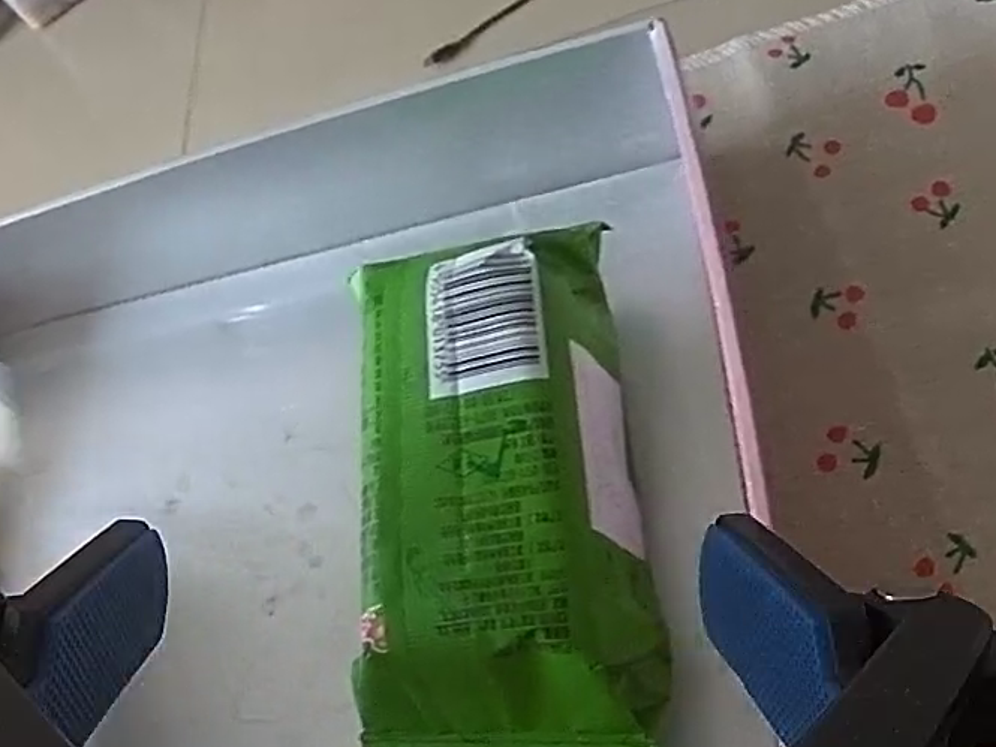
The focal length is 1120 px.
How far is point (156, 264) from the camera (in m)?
0.293
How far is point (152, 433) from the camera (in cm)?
27.8
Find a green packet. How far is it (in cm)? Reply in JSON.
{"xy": [518, 659], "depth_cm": 16.9}
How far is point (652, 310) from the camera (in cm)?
24.1
